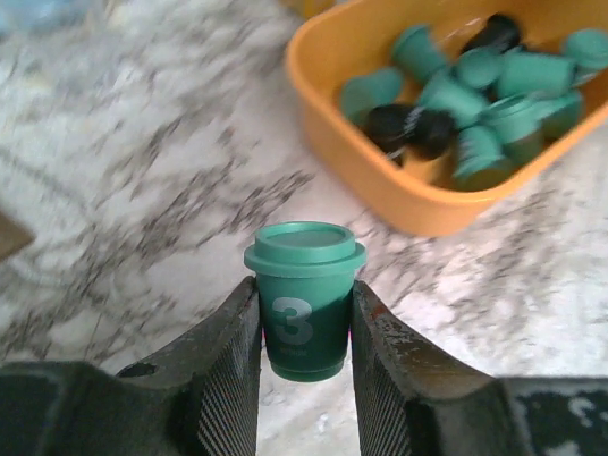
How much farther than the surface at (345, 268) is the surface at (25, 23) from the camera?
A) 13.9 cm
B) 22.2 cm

B

